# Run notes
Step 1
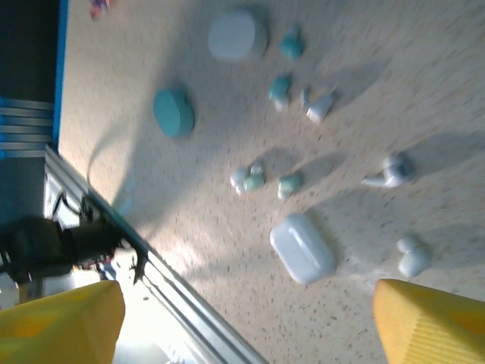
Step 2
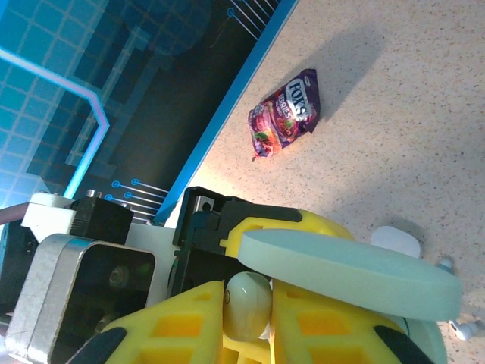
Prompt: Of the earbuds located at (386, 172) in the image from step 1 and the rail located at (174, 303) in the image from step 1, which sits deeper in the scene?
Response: rail

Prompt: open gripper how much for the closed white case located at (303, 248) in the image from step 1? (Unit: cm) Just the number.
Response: 4.1

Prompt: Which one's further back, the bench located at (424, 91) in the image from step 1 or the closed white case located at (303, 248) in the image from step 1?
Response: closed white case

